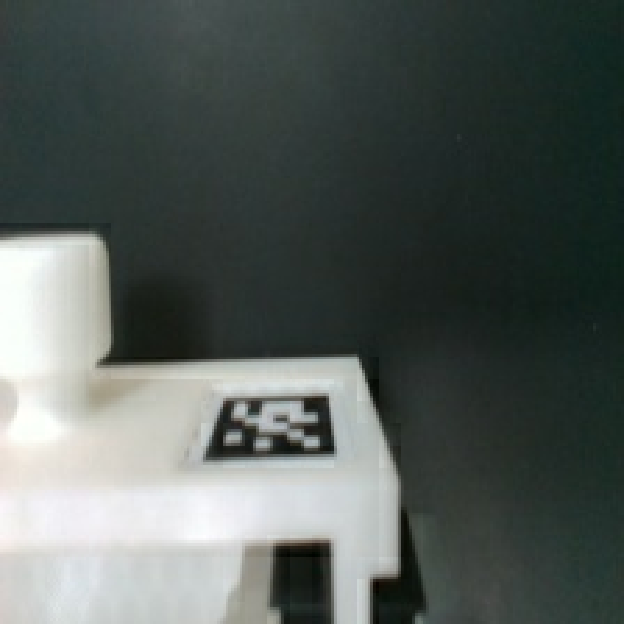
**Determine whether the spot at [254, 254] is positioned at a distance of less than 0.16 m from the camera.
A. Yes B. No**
A

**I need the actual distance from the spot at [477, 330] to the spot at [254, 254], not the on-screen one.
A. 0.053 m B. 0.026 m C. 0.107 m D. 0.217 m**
A

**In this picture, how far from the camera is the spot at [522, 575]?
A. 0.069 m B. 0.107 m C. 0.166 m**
B

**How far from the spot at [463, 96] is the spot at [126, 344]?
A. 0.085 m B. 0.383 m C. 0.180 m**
A

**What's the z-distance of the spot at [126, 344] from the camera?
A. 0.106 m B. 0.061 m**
A

